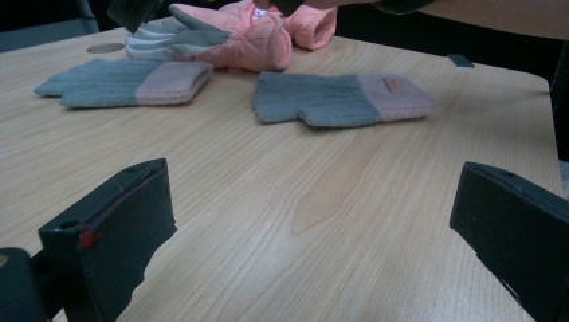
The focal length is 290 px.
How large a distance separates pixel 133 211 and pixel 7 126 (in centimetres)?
26.1

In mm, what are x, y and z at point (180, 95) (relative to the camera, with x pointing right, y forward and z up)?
(-95, 265, 60)

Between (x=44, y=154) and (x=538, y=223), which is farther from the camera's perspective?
(x=44, y=154)

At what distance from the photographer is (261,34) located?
0.314 m

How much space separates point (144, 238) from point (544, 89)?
42.8cm

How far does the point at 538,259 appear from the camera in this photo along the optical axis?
0.213ft

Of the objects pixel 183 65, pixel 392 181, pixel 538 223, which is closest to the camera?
pixel 538 223

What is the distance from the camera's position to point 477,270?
0.469 feet

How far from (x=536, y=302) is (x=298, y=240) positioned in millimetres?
103

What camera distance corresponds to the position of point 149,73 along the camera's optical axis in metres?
0.300

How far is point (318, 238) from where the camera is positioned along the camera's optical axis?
157mm

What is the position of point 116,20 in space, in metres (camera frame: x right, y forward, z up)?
(-0.139, 0.237, 0.116)

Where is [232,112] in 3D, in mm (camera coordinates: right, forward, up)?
(-47, 267, 45)

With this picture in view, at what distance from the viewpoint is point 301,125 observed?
0.250m

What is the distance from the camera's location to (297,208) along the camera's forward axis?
0.174 meters

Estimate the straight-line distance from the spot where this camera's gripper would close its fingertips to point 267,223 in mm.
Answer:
61

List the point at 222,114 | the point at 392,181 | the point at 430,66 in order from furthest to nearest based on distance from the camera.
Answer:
the point at 430,66 → the point at 222,114 → the point at 392,181

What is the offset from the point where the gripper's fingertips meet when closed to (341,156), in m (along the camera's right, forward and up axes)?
(0.032, 0.102, 0.011)

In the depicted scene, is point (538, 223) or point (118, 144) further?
point (118, 144)

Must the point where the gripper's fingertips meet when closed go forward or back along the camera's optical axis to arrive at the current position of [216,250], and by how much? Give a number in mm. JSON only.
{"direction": "forward", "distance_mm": 36}

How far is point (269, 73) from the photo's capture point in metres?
0.308

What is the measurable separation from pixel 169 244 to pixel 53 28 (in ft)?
4.849

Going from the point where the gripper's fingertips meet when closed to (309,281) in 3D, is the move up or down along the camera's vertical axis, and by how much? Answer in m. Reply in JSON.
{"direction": "down", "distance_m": 0.049}

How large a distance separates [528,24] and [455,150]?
0.113 m

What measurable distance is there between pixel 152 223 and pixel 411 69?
0.368m

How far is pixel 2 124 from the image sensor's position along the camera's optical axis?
243 mm

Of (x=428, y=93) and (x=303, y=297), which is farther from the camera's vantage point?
(x=428, y=93)
